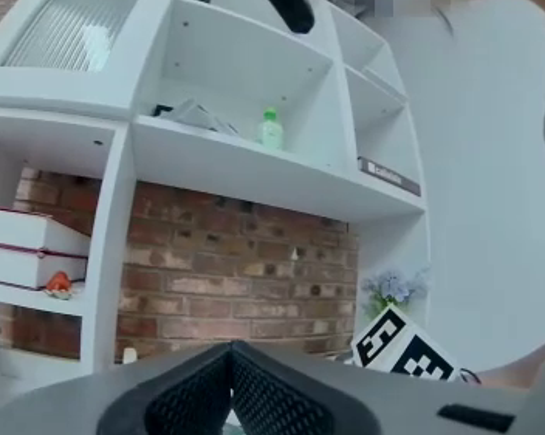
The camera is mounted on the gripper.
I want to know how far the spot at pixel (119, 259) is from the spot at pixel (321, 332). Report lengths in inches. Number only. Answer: 25.5
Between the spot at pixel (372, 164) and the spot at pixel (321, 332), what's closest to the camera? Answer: spot at pixel (372, 164)
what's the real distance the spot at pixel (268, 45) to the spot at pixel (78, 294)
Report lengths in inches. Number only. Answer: 24.6
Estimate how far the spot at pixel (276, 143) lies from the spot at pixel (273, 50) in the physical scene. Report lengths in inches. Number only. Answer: 9.0
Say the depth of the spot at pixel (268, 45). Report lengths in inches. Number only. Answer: 19.2
